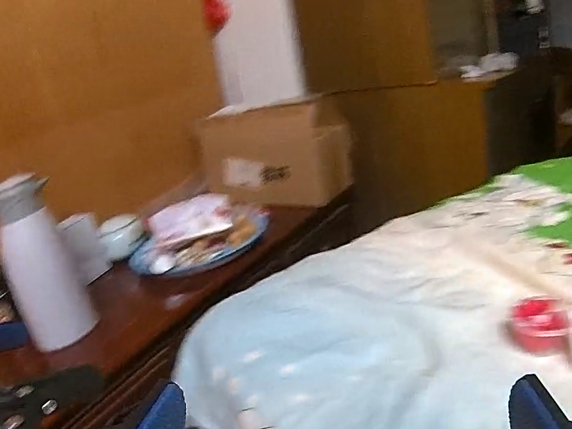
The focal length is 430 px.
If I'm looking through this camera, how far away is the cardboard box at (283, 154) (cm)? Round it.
about 105 centimetres
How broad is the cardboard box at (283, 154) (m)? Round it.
about 0.26 metres
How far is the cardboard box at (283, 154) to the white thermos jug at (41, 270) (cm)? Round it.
about 66 centimetres
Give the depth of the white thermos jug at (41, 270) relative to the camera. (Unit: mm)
about 582 millimetres
